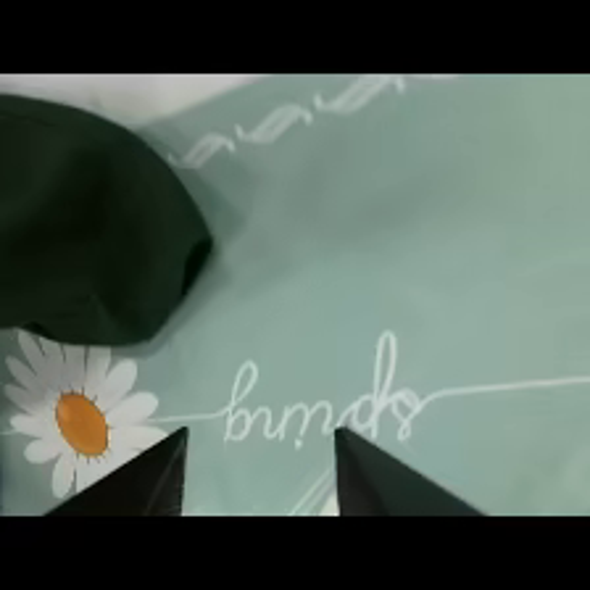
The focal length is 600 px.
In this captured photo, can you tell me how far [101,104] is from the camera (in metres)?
0.275

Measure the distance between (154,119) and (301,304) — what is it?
0.104 m

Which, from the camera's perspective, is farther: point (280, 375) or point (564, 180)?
point (280, 375)

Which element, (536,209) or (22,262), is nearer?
(536,209)

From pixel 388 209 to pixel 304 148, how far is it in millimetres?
41

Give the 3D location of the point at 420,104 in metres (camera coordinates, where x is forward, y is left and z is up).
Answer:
(0.210, -0.057, 0.078)

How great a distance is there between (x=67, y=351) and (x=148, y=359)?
5.7 cm

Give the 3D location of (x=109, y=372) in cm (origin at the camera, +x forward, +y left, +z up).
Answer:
(32.6, 7.9, -2.4)

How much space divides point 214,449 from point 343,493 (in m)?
0.131

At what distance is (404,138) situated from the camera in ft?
0.708

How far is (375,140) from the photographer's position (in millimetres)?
221

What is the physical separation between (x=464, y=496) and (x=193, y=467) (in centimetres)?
13.7

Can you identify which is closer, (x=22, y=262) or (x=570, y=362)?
(x=570, y=362)

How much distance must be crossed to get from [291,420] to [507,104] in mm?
153

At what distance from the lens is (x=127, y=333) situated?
11.92 inches

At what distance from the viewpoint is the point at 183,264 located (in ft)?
0.895

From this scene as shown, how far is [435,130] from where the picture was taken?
0.690 feet

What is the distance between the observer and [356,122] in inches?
8.75

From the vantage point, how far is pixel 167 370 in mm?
305

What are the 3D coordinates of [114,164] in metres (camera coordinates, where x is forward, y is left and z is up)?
(0.272, 0.064, 0.074)

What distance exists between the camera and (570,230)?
19.9cm
